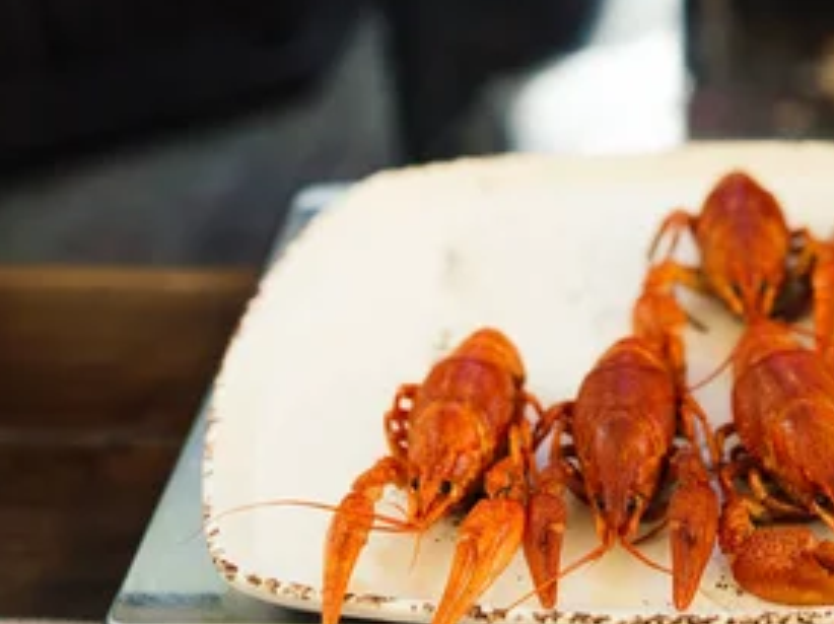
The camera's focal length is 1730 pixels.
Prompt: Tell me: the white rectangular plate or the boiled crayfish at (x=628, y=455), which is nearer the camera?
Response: boiled crayfish

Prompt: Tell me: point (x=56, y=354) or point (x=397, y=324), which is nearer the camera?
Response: point (x=397, y=324)

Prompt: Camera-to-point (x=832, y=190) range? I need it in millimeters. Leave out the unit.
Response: 629

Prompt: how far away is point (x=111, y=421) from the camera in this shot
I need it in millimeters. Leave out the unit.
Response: 591

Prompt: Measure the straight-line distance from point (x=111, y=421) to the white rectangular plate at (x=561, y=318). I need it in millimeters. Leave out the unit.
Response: 165

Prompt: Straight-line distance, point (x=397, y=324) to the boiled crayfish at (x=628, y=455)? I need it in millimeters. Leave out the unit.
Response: 103

